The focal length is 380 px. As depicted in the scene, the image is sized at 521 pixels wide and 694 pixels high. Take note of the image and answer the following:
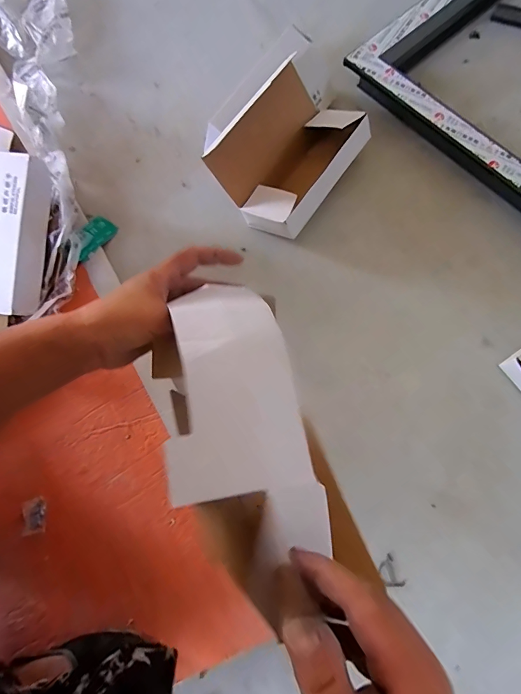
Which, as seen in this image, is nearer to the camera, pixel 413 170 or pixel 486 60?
pixel 413 170

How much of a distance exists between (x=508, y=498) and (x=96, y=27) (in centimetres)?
102.5

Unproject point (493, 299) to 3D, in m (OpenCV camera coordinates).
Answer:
(0.341, -0.069, 0.560)

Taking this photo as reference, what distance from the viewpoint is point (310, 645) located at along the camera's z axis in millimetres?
158

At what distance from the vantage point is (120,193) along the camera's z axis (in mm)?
643

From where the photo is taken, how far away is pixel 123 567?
18.52 inches

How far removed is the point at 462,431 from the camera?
0.498 metres

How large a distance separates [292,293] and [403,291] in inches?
6.54

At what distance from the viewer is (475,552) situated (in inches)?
19.10

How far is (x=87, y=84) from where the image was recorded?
699mm

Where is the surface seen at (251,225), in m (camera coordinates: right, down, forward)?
(-0.014, -0.187, 0.593)

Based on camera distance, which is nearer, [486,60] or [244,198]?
[244,198]

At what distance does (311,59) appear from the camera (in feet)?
1.936

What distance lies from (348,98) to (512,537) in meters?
0.695

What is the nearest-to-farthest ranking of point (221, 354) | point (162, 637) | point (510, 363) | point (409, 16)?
1. point (221, 354)
2. point (162, 637)
3. point (510, 363)
4. point (409, 16)

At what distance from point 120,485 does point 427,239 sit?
56.5 centimetres

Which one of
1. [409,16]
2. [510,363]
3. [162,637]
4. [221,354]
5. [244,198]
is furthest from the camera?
[409,16]

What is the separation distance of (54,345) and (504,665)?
1.964 feet

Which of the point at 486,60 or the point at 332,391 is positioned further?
the point at 486,60

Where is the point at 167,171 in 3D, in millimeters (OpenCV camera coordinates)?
(-154, -292, 639)

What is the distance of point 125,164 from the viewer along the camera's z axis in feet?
2.125

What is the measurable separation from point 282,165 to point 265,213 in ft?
0.388

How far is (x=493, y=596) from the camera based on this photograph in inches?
18.61
